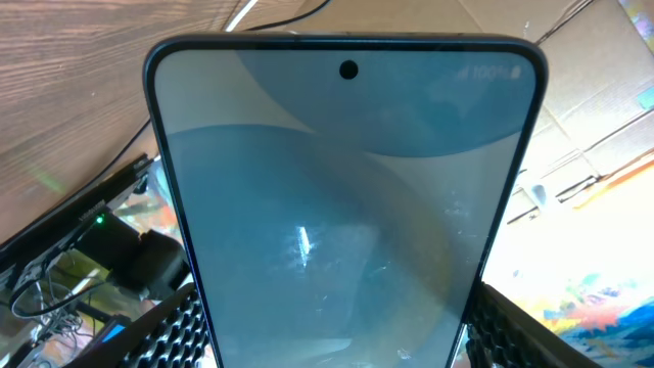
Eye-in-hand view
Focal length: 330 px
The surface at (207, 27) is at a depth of 37.9 cm.
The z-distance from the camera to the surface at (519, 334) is 6.9 cm.
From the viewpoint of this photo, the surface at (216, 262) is 8.0 cm away.
